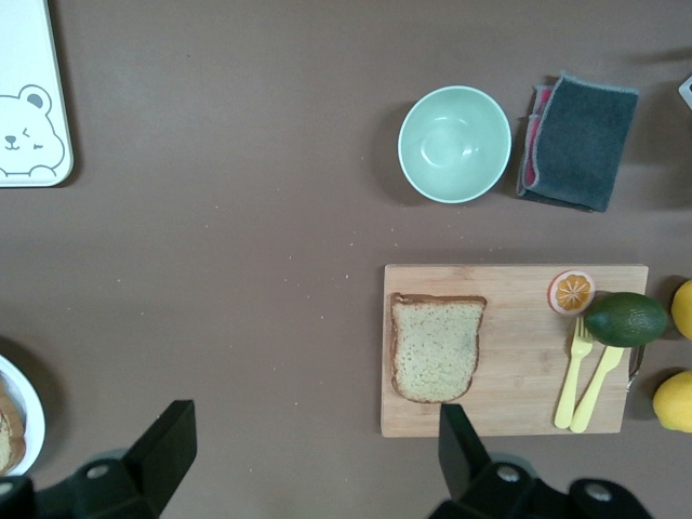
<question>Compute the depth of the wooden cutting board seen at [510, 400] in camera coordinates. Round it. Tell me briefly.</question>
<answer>About 22 inches.</answer>
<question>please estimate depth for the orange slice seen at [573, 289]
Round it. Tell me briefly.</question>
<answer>20 inches.</answer>
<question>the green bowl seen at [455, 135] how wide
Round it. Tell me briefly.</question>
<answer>Just about 5 inches.</answer>
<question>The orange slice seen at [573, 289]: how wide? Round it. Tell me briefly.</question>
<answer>Around 2 inches across.</answer>
